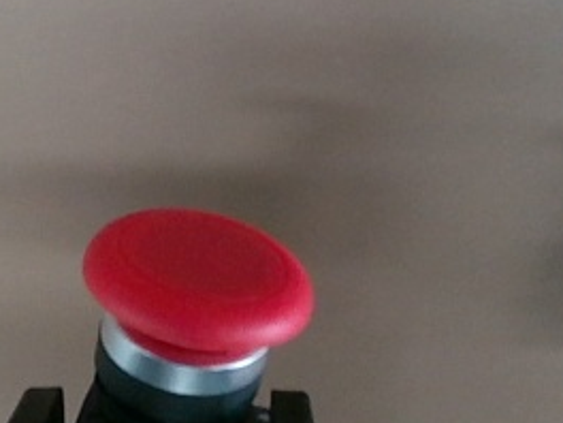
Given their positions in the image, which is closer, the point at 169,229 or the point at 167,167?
the point at 169,229

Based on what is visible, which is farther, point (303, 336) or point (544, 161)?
point (303, 336)

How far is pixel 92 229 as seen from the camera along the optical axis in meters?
0.282

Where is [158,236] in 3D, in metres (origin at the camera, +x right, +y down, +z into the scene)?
(-0.022, 0.004, 0.148)

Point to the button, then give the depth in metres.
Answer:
(192, 327), 0.133 metres

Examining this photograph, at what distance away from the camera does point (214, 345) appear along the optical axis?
13.4 centimetres

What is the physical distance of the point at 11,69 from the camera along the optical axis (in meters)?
0.259

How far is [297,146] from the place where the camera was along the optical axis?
0.268m

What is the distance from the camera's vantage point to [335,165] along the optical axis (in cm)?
27.0

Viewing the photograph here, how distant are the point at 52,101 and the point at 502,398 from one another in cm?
18.8

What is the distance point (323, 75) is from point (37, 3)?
0.304ft

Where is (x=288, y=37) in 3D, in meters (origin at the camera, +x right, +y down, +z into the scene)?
(0.002, -0.054, 0.253)

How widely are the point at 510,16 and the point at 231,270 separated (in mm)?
149

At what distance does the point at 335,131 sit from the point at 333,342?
0.257 feet

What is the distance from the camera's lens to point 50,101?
26.3 cm

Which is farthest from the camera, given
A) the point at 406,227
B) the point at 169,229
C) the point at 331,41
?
the point at 406,227

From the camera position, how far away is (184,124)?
0.265 metres

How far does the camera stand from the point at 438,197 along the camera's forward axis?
0.901 feet
